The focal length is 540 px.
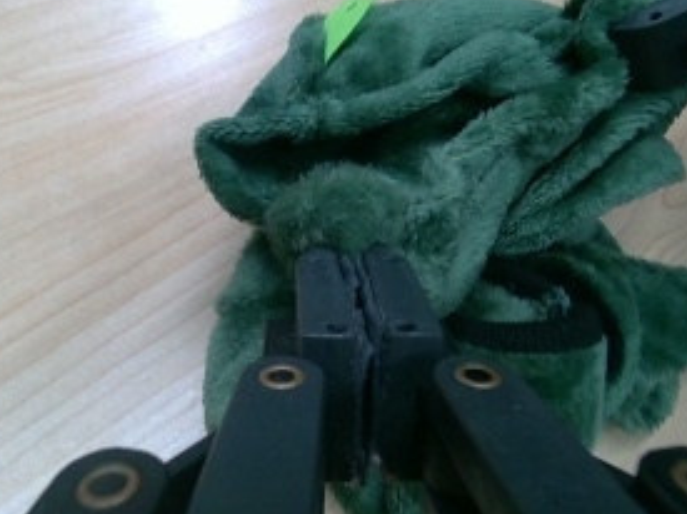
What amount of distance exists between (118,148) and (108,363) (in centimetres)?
9.3

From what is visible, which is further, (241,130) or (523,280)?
(523,280)

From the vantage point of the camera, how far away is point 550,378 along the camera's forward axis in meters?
0.159

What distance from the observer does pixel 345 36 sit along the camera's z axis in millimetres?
156

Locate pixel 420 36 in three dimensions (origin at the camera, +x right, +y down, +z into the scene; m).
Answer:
(0.021, -0.063, 0.156)

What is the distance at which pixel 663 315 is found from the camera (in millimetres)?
183

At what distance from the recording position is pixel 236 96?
0.243m

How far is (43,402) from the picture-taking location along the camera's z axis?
0.164m

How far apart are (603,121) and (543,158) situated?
1.9 centimetres

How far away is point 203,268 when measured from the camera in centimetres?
19.8

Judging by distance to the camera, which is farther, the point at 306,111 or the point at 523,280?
the point at 523,280

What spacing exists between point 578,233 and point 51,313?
7.00 inches

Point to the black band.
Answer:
(525, 330)

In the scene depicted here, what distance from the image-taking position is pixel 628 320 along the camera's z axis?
16.9 centimetres

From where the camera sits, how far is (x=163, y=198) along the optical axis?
0.689 feet

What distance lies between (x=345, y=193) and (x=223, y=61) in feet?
0.613

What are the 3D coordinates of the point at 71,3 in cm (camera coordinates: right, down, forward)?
(-13.4, -12.5, 25.5)

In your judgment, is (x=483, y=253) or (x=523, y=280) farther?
(x=523, y=280)
